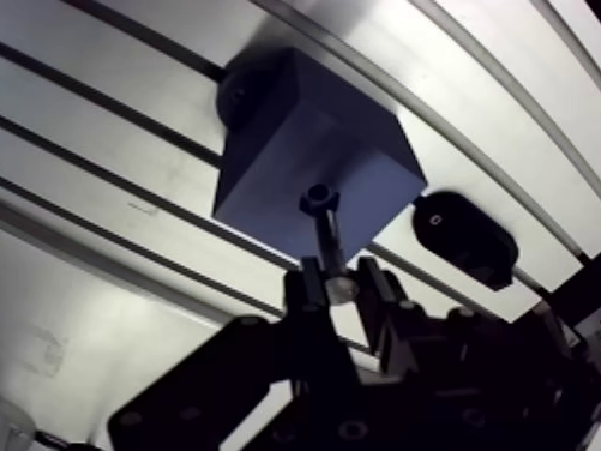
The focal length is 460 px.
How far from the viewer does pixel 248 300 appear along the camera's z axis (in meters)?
0.37

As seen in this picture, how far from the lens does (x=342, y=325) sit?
1.274ft

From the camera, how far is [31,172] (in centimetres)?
27.4

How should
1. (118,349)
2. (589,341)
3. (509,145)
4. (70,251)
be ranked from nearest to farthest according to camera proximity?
(509,145) → (70,251) → (118,349) → (589,341)

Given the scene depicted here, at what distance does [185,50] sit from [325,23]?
0.259 feet

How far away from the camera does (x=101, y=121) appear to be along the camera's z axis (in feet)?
0.84

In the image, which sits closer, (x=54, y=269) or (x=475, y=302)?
(x=54, y=269)

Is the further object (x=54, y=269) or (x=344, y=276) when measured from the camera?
(x=54, y=269)

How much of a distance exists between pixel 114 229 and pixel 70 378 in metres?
0.22

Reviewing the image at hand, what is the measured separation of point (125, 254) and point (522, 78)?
0.986 ft

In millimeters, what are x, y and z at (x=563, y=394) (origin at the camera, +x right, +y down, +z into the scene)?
(70, 43, 100)

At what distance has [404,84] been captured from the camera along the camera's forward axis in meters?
0.25

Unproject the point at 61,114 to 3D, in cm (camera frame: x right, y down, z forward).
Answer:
(-14.5, -6.9, 25.0)

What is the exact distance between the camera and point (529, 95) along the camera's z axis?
261mm

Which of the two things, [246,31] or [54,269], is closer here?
[246,31]

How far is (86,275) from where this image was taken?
12.73 inches

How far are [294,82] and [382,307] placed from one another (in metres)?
0.11

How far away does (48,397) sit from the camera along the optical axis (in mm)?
456

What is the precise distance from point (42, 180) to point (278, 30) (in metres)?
0.19

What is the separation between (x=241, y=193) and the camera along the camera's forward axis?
0.21 m

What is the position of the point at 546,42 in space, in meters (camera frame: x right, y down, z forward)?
(0.149, -0.108, 0.231)

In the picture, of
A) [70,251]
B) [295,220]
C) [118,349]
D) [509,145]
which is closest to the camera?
[295,220]

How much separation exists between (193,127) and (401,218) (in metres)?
0.15
